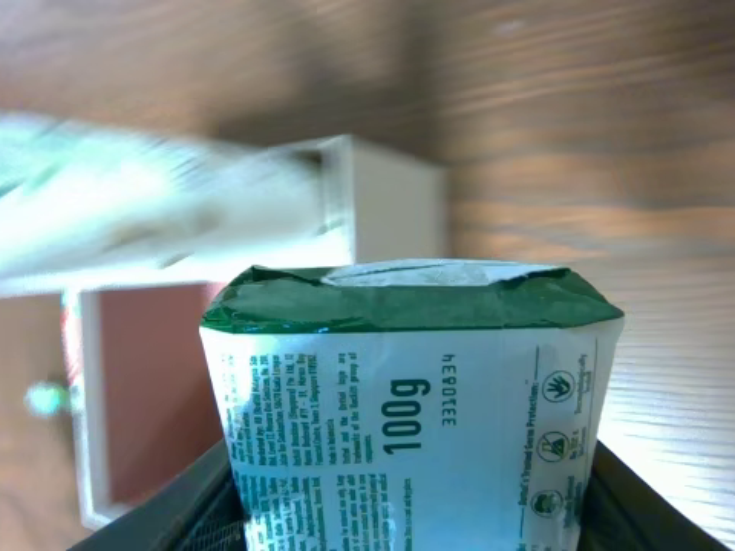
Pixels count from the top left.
In the depth comparison of point <406, 518> and point <163, 467>, the closer one is point <406, 518>.
When point <247, 319> and point <643, 414> are compared by camera distance, the farther is point <643, 414>.
The camera sees point <536, 386> at a depth of 0.060 m.
